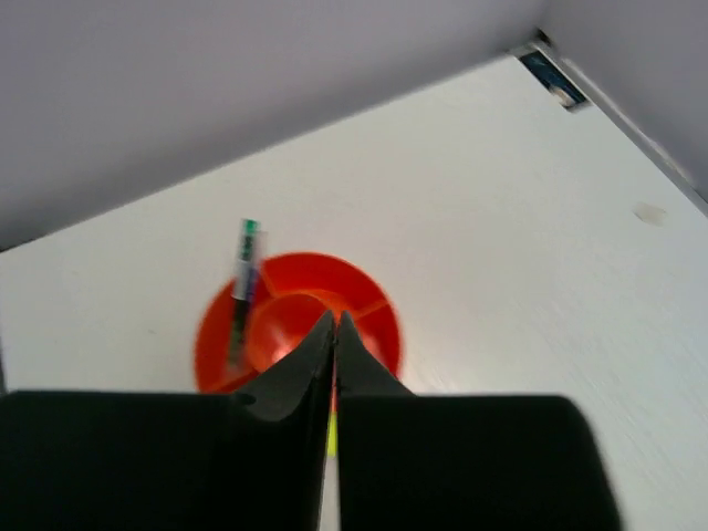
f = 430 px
Of the container near (372, 321) and the spot at pixel (634, 99), the lower depth value goes to the container near (372, 321).
In this photo, of the spot at pixel (422, 279) and the thin pen near (241, 283), the more distant one is the spot at pixel (422, 279).
The camera is separated from the spot at pixel (680, 356) by 388 mm.
Measured point to point, the thin pen near (241, 283) and the container near (372, 321) are 104 mm apart.
